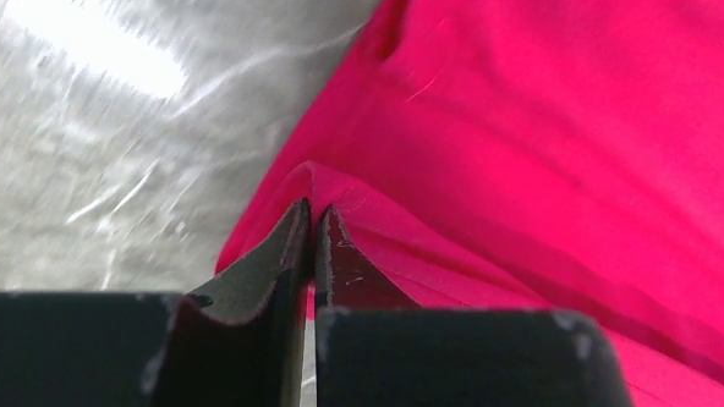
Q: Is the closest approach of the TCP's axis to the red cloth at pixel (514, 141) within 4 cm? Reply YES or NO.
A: NO.
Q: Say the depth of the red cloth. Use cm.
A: I'd say 17.9 cm.
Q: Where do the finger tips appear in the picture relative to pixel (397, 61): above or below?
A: In the picture, the finger tips are below pixel (397, 61).
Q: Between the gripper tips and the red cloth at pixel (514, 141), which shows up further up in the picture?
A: In the picture, the red cloth at pixel (514, 141) appears further up.
